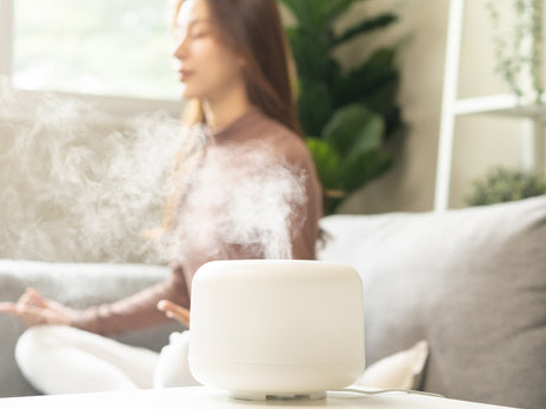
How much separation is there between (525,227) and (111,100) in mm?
1854

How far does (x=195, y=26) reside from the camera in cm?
186

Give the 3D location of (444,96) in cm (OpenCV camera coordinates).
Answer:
(58, -37, 296)

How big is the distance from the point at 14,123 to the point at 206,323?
7.49ft

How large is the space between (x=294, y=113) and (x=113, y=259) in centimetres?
126

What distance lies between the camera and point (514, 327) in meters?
1.59

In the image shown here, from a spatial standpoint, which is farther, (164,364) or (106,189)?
(106,189)

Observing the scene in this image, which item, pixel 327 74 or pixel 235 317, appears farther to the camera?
pixel 327 74

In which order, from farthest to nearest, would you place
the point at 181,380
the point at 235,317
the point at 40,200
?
the point at 40,200 → the point at 181,380 → the point at 235,317

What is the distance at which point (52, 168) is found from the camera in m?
2.69

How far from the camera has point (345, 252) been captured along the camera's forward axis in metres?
2.05

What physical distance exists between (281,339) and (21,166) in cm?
234

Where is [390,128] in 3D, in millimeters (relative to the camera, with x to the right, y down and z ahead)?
(453, -294, 3351)

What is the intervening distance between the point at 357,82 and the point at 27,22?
4.07 ft

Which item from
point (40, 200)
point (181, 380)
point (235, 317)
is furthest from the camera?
point (40, 200)

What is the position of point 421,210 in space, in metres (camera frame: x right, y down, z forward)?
(0.57, 0.02, 3.30)

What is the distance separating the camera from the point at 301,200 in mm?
1680

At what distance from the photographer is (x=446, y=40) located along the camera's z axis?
322 cm

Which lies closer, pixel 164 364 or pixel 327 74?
pixel 164 364

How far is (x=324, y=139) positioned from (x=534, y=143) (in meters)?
0.74

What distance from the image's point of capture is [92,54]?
3.27m

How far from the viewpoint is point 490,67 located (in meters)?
2.85

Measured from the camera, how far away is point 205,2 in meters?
1.84
